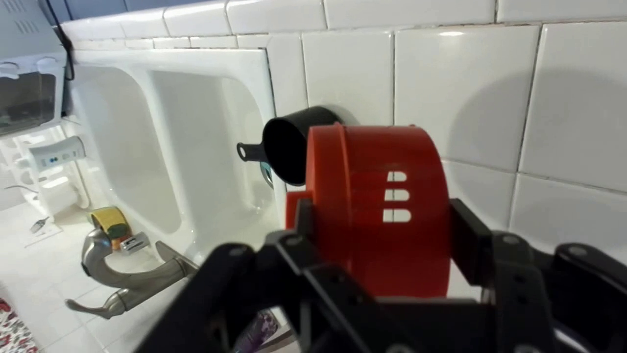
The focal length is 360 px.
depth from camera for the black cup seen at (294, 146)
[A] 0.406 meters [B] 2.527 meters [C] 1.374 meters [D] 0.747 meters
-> [A] 0.406 meters
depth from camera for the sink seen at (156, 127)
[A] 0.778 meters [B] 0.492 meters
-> [A] 0.778 meters
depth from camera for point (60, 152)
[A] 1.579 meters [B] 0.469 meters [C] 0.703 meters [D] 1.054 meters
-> [D] 1.054 meters
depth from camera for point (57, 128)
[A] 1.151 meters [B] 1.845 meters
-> [A] 1.151 meters
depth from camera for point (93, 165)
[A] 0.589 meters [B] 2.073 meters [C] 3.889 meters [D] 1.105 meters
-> [D] 1.105 meters
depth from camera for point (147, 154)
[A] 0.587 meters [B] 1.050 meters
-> [B] 1.050 meters
